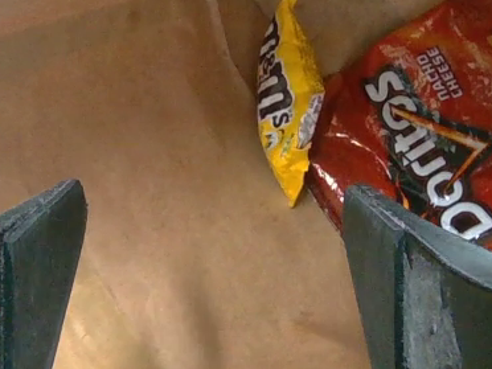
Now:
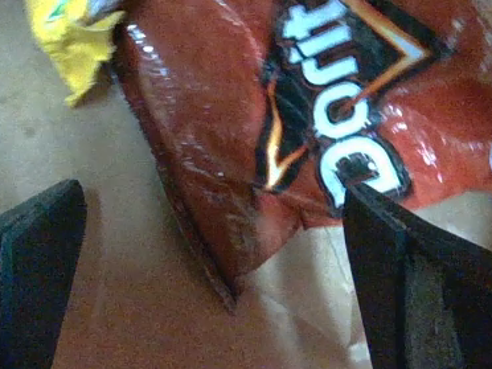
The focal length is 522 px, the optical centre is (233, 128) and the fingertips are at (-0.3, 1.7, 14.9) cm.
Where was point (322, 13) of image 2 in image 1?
[414, 136]
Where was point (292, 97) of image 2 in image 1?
[411, 186]
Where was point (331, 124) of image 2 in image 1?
[441, 198]
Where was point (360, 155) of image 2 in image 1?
[465, 212]
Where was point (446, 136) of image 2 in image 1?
out of view
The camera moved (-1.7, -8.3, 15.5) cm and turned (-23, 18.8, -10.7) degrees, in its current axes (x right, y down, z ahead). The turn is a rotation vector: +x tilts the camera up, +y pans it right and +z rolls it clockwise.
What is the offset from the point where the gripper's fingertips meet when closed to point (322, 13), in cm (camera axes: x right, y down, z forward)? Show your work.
Same point in image 1: (414, 136)
Lens distortion: small
With the camera's turn undone = (414, 136) rotated by (23, -18.8, 10.7) degrees = (256, -60)
Parallax in y = -60 - 13 = -73 px
Pixels from centre = -60 - 128 = -188 px
Depth = (focal length * move down - pixels from centre * move ahead) / parallax = (522 * (-8.3) - (-188) * 15.5) / (-73) = (-4332.6 - (-2914)) / (-73) = -1418.6 / (-73) = 19.4 cm
Right of the camera = (x - centre x) * depth / focal length = (322 - 233) * 19.4 / 522 = 3.3 cm
Down from the camera = (y - centre y) * depth / focal length = (13 - 128) * 19.4 / 522 = -4.3 cm
From the fingertips = (right, down, depth) - fingertips = (3.3, -4.3, 19.4) - (-0.3, 1.7, 14.9) = (3.6, -6.0, 4.5) cm
Between the fingers? no
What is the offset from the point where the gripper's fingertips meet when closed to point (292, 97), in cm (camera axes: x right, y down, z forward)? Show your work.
Same point in image 1: (411, 186)
Lens distortion: small
With the camera's turn undone = (411, 186) rotated by (23, -18.8, 10.7) degrees = (241, -10)
Parallax in y = -10 - 97 = -107 px
Pixels from centre = -10 - 128 = -138 px
Depth = (focal length * move down - pixels from centre * move ahead) / parallax = (522 * (-8.3) - (-138) * 15.5) / (-107) = (-4332.6 - (-2139)) / (-107) = -2193.6 / (-107) = 20.5 cm
Right of the camera = (x - centre x) * depth / focal length = (292 - 233) * 20.5 / 522 = 2.3 cm
Down from the camera = (y - centre y) * depth / focal length = (97 - 128) * 20.5 / 522 = -1.2 cm
From the fingertips = (right, down, depth) - fingertips = (2.3, -1.2, 20.5) - (-0.3, 1.7, 14.9) = (2.6, -2.9, 5.6) cm
Between the fingers? no
